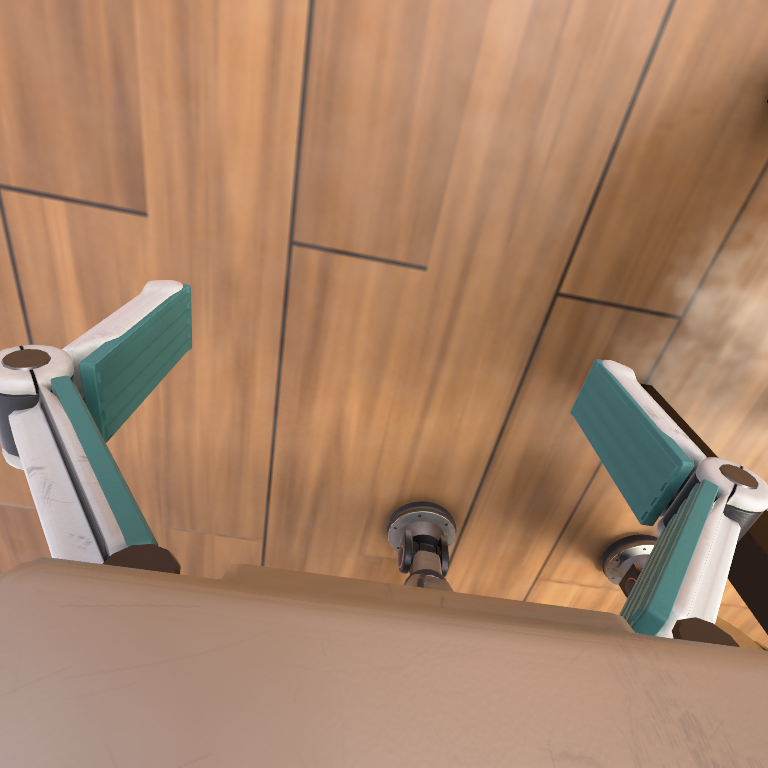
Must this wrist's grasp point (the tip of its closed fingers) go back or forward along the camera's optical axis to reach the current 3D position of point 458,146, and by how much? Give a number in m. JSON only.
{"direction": "forward", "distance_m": 0.252}

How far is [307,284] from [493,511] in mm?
402

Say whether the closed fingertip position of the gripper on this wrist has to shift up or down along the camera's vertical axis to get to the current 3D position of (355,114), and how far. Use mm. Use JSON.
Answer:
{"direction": "up", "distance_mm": 224}

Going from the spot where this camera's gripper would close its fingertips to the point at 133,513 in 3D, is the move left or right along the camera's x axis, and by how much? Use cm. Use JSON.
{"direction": "left", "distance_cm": 4.5}

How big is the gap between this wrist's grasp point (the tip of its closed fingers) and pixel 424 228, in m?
0.323

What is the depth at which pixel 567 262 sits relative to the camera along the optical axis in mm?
476

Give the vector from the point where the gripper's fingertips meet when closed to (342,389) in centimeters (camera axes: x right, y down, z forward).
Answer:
(-5.3, 1.8, 38.5)

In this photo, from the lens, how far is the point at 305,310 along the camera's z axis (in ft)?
1.662

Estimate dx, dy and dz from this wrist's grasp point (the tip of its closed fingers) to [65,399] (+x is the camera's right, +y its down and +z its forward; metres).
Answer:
(-0.070, 0.015, -0.075)

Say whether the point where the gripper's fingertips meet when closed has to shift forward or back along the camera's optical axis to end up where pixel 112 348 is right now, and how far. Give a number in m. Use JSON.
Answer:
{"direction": "back", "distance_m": 0.055}

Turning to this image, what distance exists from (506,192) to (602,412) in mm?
342

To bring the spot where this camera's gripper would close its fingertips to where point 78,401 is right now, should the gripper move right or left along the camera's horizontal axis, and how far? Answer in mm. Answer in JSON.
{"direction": "left", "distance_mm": 67}

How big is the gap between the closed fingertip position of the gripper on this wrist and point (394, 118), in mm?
327

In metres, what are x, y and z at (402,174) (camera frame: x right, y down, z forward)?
(0.017, -0.194, 0.436)

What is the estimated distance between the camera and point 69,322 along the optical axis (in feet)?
1.698

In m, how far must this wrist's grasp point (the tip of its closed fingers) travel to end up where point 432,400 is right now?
0.397

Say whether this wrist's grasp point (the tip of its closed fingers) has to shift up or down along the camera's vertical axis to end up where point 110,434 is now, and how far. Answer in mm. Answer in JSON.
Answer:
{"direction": "down", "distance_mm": 25}

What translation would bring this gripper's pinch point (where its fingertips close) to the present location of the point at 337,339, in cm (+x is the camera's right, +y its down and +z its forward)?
(-5.5, -3.8, 35.2)

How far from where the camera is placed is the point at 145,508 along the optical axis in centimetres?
66.3

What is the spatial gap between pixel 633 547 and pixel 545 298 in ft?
1.321
